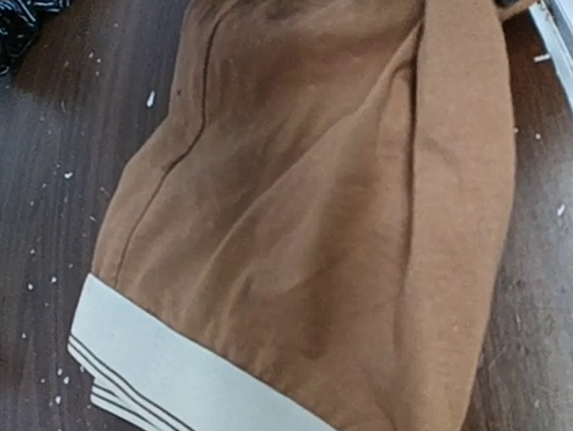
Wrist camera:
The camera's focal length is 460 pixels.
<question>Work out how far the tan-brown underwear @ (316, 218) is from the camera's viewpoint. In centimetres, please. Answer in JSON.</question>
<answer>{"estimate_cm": 14.1}</answer>
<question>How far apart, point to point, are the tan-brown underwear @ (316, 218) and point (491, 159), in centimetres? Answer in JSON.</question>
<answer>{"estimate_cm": 5.8}</answer>
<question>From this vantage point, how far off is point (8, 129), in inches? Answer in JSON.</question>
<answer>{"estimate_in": 12.7}</answer>
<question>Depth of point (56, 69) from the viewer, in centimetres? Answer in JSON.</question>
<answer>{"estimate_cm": 31.2}</answer>
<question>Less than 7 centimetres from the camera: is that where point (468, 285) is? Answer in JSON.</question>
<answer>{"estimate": false}</answer>
